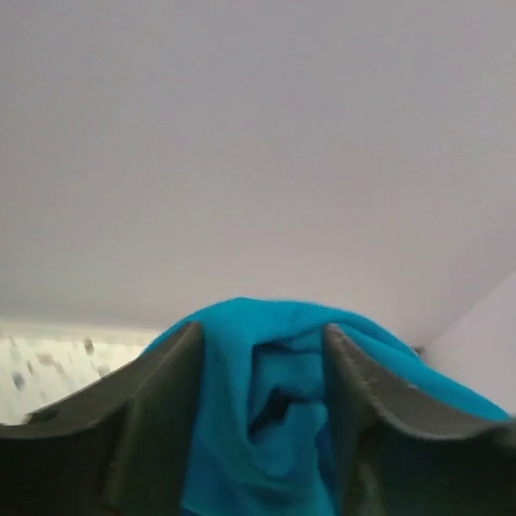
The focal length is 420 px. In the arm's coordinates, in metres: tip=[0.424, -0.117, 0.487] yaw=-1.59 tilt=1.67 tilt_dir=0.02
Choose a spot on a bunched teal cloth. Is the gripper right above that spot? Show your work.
Bunched teal cloth: at (277, 419)
Where the gripper would land: (261, 330)
Error right in the picture ≈ 0.013 m
Error up in the picture ≈ -0.024 m
Picture right, in the arm's axes = (cos(yaw), sin(yaw)) = (cos(-1.59), sin(-1.59)) = (-0.019, -1.000)
Picture up, in the arm's axes = (-sin(yaw), cos(yaw)) = (1.000, -0.019)
Move = error right × picture right + error up × picture up = 0.013 × (-0.019, -1.000) + (-0.024) × (1.000, -0.019) = (-0.024, -0.013) m
Goal = tip + move = (0.424, -0.117) + (-0.024, -0.013) = (0.400, -0.130) m
Distance to move = √((-0.024)² + (-0.013)²) = 0.027 m
Lined up (within 0.02 m)? 0.027 ≥ 0.02, so no
